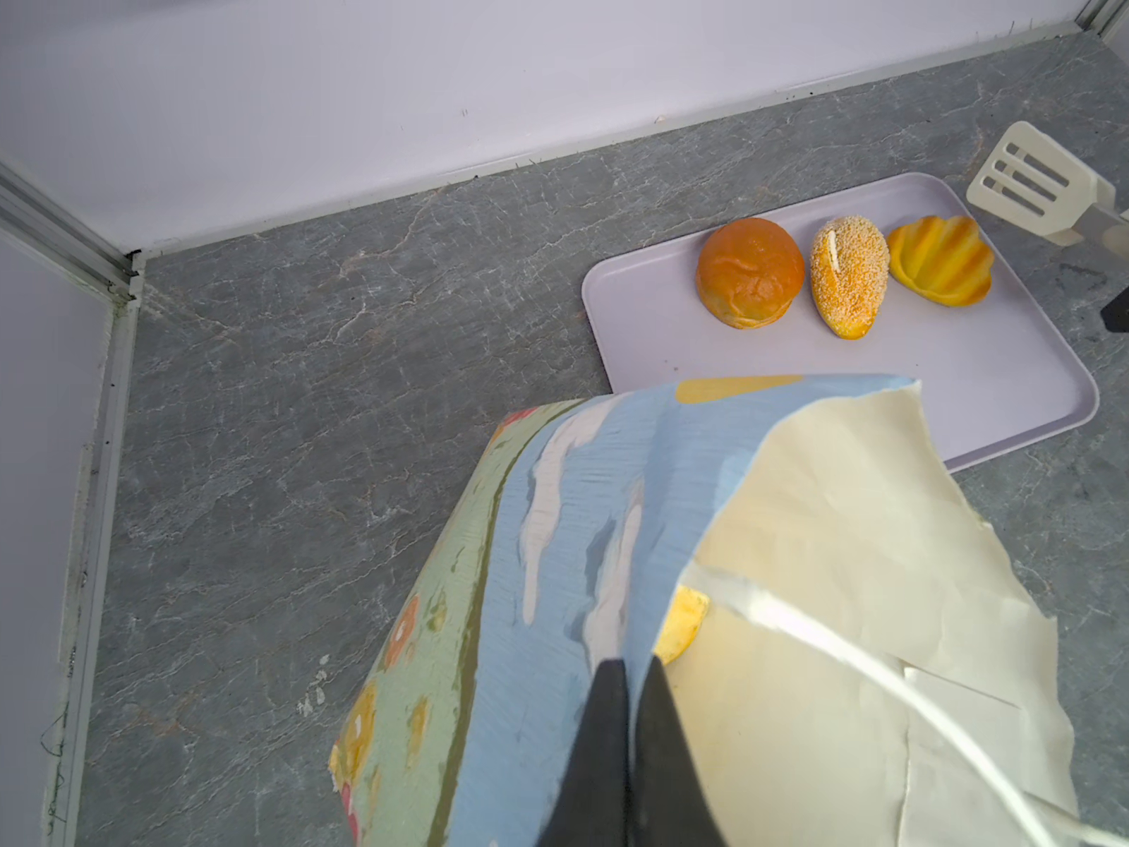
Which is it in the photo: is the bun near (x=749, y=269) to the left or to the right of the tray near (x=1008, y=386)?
left
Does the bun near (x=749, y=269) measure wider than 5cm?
yes
